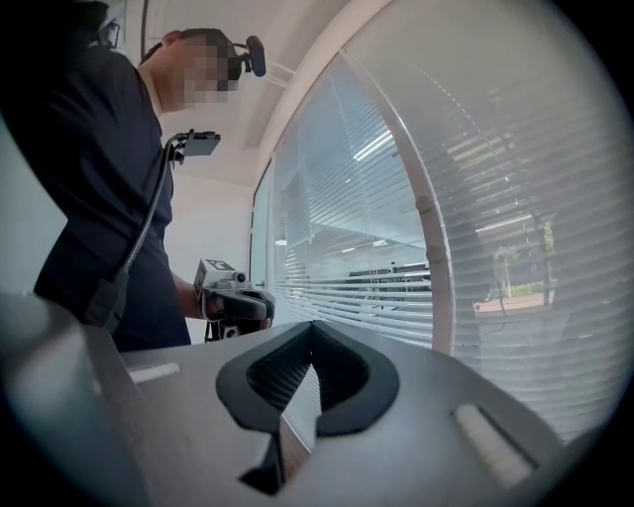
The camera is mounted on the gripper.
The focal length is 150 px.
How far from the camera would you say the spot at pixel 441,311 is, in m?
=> Approximately 0.209 metres.
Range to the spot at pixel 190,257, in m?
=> Roughly 1.467 metres from the viewpoint.
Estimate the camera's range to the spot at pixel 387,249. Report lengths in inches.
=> It's 13.1 inches away.
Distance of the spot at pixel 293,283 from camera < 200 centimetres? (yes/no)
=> yes
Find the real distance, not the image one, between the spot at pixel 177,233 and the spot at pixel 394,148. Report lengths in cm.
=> Roughly 215.4 centimetres in a straight line.
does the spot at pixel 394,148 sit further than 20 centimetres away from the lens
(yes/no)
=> yes
